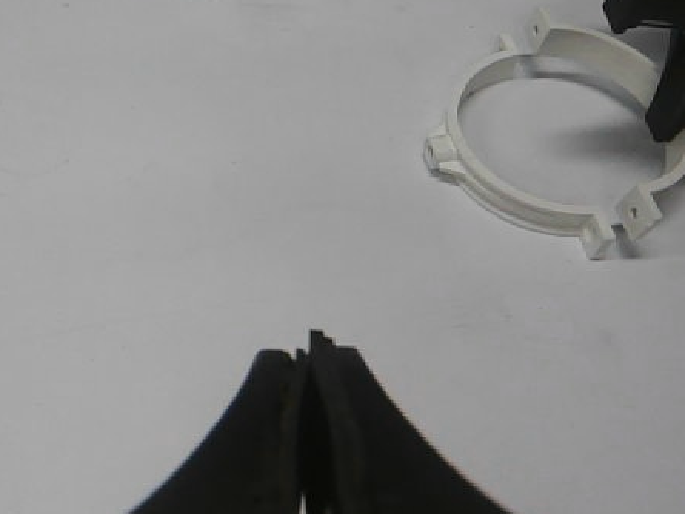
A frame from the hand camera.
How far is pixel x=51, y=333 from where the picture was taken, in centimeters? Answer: 34.7 centimeters
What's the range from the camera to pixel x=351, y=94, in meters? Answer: 0.448 meters
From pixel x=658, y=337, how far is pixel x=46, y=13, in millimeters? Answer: 396 millimeters
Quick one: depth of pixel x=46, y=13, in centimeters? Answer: 46.0 centimeters
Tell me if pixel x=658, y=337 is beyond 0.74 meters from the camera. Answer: no
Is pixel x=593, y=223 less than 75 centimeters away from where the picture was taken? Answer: yes
